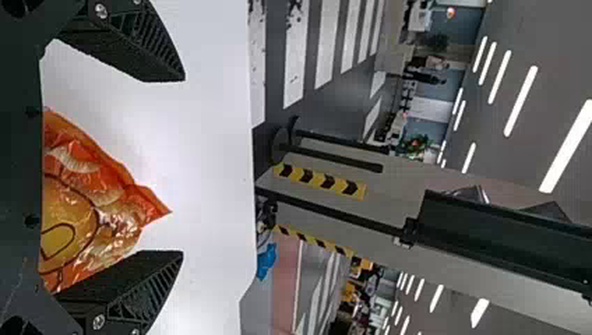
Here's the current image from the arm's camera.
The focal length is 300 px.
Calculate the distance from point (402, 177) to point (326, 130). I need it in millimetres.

About 1558 mm.

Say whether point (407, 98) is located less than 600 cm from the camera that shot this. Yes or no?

No.

